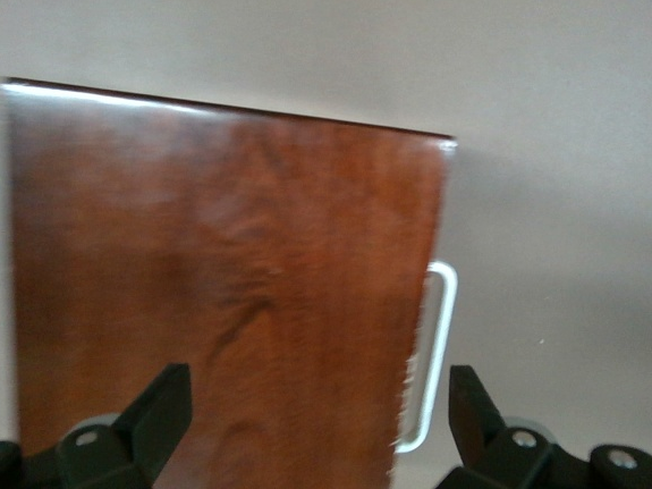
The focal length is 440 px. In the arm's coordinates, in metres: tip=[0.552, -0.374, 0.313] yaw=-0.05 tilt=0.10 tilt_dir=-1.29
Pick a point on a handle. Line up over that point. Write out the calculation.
Handle: pixel (440, 346)
Spot straight below the gripper: (324, 290)
Offset right in the picture: about 0.128 m
Offset up in the picture: about -0.150 m
Picture right, in the arm's axes = (cos(yaw), sin(yaw)) = (cos(-0.05), sin(-0.05)) = (0.999, -0.050)
Picture up, in the arm's axes = (-sin(yaw), cos(yaw)) = (0.050, 0.999)
Move = offset right * picture right + offset up * picture up = 0.128 * (0.999, -0.050) + (-0.150) * (0.050, 0.999) = (0.120, -0.156) m
New position = tip + move = (0.552, -0.374) + (0.120, -0.156) = (0.672, -0.530) m
Distance to move = sqrt(0.120^2 + (-0.156)^2) = 0.197 m
Lined up before moving (within 0.02 m)? 0.197 >= 0.02, so no
